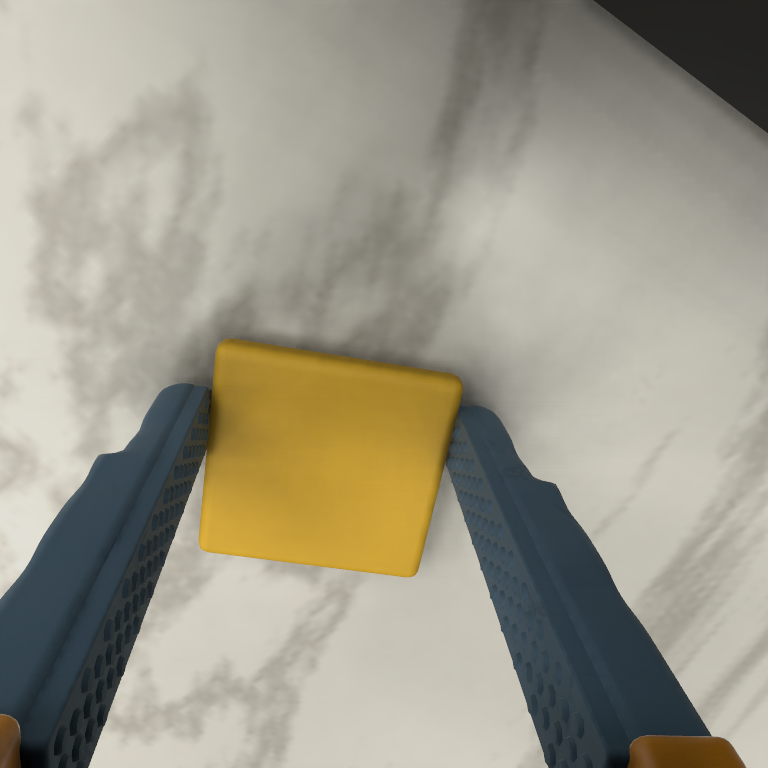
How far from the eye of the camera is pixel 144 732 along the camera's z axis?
0.211m

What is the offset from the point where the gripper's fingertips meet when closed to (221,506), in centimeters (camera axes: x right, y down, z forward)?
(-2.8, 2.1, 0.1)

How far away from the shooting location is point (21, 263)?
0.499 feet

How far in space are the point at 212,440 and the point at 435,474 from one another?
5.6 cm

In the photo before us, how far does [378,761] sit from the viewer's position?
218mm

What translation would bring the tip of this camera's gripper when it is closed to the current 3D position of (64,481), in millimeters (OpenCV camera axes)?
(-71, 15, 7)

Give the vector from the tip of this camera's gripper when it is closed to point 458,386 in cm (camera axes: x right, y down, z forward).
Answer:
(3.1, -1.0, -0.9)

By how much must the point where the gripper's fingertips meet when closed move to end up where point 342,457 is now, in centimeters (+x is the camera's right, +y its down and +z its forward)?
(0.3, 0.8, -0.3)

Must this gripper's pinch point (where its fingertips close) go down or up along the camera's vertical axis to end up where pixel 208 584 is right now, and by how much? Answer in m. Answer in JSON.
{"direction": "down", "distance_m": 0.047}

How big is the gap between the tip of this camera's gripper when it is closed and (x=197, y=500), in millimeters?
44

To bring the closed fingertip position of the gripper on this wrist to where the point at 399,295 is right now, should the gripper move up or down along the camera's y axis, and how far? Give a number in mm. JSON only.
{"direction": "up", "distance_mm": 32}

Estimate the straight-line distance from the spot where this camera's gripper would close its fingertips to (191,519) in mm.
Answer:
49

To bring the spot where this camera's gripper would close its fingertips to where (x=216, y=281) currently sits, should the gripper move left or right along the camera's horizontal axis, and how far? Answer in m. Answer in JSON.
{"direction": "left", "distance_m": 0.026}

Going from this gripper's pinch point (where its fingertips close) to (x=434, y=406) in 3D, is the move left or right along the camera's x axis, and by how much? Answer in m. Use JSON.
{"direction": "right", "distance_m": 0.025}

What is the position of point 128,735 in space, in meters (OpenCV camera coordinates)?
(-0.082, 0.113, 0.211)

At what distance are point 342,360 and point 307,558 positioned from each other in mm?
56

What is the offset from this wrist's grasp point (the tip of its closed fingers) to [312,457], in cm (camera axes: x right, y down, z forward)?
(-0.4, 0.8, -0.3)

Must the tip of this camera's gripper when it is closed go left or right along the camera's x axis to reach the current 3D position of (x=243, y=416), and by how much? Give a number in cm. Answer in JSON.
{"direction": "left", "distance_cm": 2.1}

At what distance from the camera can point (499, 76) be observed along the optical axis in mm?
139
